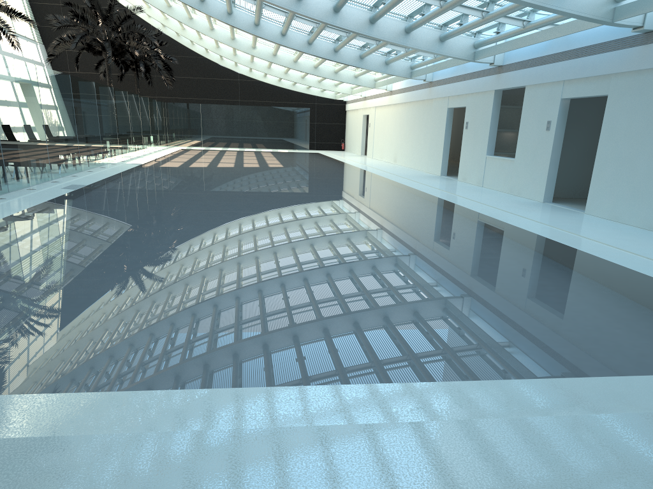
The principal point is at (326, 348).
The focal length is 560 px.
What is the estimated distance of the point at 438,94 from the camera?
20.0m

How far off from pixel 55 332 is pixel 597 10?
9.87 meters

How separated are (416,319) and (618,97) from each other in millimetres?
8585

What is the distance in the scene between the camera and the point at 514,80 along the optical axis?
1437 cm

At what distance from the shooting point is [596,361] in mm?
4078

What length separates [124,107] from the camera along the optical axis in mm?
22962

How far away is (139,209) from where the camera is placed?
409 inches

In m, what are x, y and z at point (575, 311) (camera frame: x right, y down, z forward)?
(2.34, -0.34, 5.22)

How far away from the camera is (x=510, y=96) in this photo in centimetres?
1717

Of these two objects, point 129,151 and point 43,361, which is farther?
point 129,151

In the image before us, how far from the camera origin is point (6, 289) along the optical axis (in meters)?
5.28

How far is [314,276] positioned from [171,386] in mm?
2989

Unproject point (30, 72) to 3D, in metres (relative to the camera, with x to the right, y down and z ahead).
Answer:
(-6.87, -6.40, 12.90)

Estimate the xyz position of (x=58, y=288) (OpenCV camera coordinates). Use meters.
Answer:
(-2.58, -0.57, 5.36)

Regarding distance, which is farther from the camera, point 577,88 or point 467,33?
point 467,33

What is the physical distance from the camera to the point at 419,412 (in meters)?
3.19

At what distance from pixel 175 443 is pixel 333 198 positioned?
10.9 meters

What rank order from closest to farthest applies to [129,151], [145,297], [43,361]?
[43,361]
[145,297]
[129,151]

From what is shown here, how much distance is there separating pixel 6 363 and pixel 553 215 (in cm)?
1034

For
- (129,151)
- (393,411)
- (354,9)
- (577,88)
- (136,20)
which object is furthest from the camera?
(136,20)

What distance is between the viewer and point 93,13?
24.4 meters

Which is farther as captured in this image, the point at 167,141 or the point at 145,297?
the point at 167,141

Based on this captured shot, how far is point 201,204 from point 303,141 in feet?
92.3
